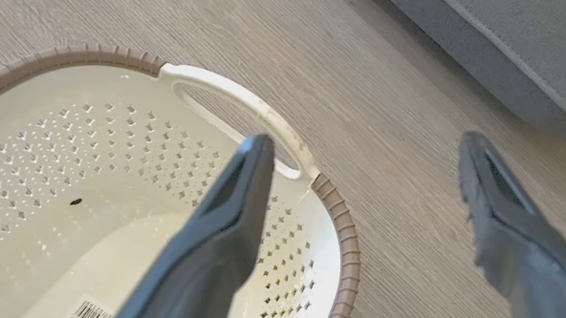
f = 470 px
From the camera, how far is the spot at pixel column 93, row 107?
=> 32.3 cm
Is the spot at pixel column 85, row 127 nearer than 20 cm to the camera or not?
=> No
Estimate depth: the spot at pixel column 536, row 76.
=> 43.8 cm
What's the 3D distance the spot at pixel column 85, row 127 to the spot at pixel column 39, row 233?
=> 10.1 cm
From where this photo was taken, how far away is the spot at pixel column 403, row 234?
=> 47.6 cm
